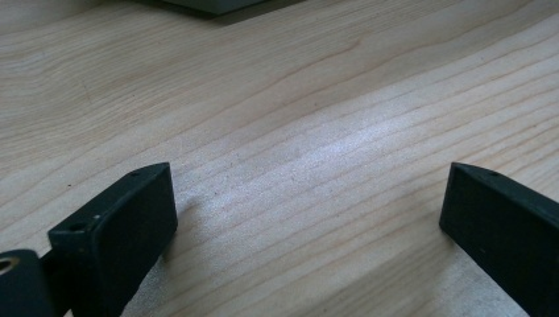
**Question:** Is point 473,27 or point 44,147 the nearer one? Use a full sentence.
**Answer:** Looking at point 473,27 and point 44,147, the camera sits closer to point 44,147.

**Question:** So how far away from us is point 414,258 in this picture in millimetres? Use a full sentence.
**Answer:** The image puts point 414,258 at a depth of 94 mm.

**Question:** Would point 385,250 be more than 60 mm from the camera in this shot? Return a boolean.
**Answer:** true

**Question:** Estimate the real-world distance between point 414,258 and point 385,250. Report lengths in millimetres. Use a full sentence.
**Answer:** Point 385,250 lies at a distance from point 414,258 of about 10 mm.

